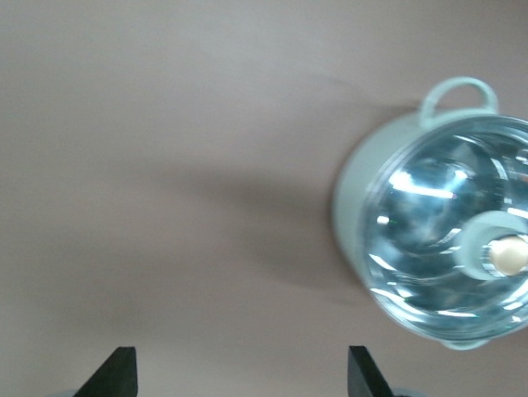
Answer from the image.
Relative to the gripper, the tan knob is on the right.
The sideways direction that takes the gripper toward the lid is right.
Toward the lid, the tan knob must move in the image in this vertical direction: up.
